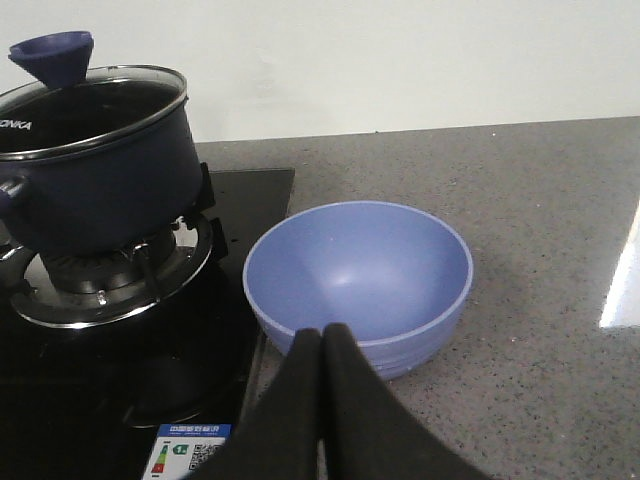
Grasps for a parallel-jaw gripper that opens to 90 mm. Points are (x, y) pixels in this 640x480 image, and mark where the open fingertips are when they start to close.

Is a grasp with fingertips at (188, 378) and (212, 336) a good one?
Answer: No

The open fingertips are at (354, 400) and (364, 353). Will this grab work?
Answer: Yes

